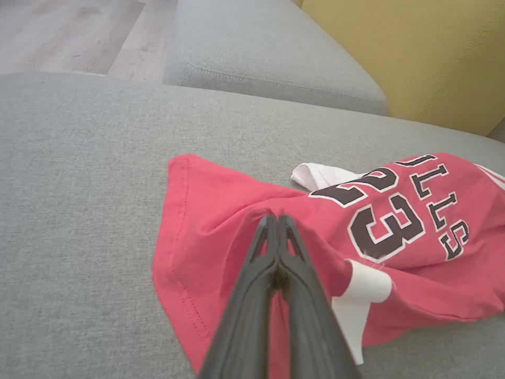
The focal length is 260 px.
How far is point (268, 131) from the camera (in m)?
0.326
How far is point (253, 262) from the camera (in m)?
0.079
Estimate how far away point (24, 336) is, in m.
0.136
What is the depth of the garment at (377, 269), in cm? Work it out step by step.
Physical span ≈ 13.8 cm
Edge pixels: (375, 169), (379, 343)
Span in pixels = √((379 - 375)² + (343 - 169)²) = 174 px
Depth = focal length × physical span / span in pixels = 260 × 13.8 / 174 = 20.6 cm
